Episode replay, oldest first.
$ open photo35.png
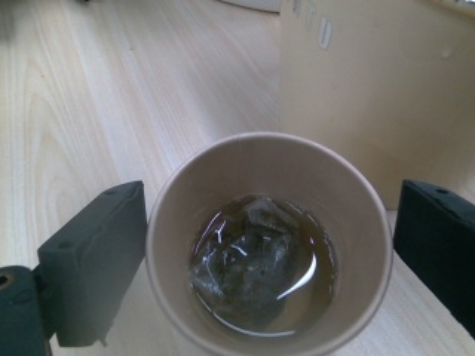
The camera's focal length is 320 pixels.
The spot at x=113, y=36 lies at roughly 10.8in from the camera.
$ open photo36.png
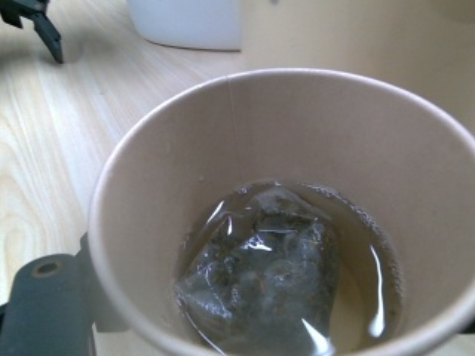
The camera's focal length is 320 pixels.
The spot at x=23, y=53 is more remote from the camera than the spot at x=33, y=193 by 5.9in.
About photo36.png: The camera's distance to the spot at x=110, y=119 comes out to 9.3in.
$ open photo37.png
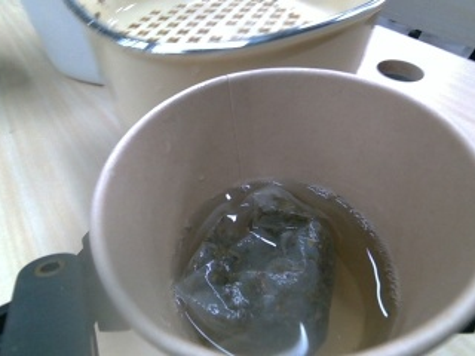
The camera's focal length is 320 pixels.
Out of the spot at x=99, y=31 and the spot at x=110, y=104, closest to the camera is the spot at x=99, y=31.
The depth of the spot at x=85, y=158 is 10.3in.
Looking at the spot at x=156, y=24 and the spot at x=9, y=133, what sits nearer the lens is the spot at x=156, y=24.
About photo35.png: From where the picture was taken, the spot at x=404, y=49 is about 4.1in away.
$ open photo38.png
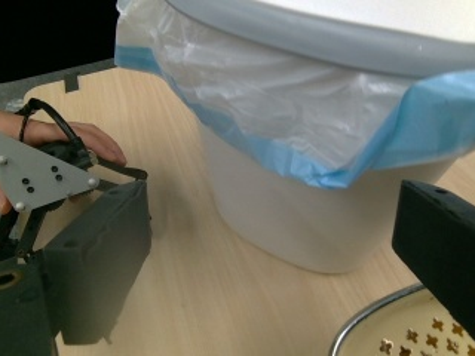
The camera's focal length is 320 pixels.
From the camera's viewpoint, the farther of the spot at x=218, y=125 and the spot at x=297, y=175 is the spot at x=218, y=125.
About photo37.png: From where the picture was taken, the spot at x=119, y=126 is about 11.4in away.
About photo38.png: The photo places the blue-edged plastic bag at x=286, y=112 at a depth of 5.7in.
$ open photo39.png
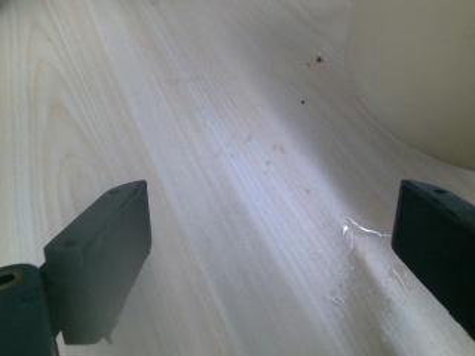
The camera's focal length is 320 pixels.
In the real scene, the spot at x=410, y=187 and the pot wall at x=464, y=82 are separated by 2.1in, point to point.
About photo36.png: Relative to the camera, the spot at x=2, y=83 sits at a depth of 11.6in.
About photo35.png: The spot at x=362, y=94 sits 5.1in from the camera.
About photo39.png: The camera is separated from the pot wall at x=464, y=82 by 4.3in.
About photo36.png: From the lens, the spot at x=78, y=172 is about 7.8in away.
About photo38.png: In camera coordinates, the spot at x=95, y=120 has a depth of 18.1in.
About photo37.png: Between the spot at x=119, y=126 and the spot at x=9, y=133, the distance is 3.8in.
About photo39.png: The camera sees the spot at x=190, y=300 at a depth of 4.8in.
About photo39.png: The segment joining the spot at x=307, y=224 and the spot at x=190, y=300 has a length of 2.2in.
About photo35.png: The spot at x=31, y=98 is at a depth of 9.5in.
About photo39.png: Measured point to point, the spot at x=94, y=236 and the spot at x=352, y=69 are 5.8in apart.
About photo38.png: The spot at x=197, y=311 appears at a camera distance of 11.9in.
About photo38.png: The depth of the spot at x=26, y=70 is 53.0in.
